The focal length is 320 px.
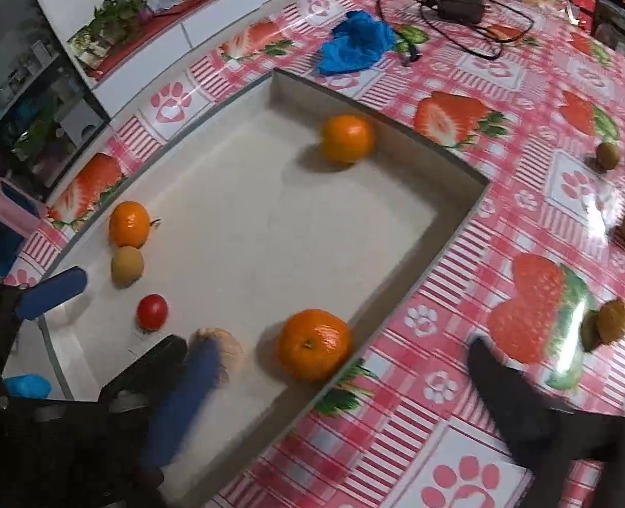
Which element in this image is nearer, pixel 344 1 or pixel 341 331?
pixel 341 331

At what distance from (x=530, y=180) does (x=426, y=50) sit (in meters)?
0.20

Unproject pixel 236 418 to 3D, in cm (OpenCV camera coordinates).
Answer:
(-4.4, 9.2, 16.0)

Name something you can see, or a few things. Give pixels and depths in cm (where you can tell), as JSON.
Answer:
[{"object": "walnut-like fruit", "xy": [612, 319]}, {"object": "blue cloth", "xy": [359, 40], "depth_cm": 28.2}, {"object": "orange", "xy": [314, 343], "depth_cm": 14.3}]

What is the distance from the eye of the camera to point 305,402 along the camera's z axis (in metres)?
0.16

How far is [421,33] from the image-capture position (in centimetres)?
30.3

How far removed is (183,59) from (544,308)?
1.73 m

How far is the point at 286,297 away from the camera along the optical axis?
0.19 metres

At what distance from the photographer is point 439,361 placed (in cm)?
15.9

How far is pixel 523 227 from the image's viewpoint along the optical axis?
183mm

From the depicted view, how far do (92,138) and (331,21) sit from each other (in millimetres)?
1345

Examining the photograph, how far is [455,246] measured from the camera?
185 millimetres

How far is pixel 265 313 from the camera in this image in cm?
18.4

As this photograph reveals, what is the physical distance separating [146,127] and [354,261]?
23.5 centimetres

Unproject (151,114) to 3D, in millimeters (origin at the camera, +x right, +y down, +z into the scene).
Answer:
(-158, -132, 258)

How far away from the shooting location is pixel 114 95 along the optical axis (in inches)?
43.56

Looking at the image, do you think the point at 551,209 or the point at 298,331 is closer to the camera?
the point at 298,331

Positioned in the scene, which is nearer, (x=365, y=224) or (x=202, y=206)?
(x=365, y=224)
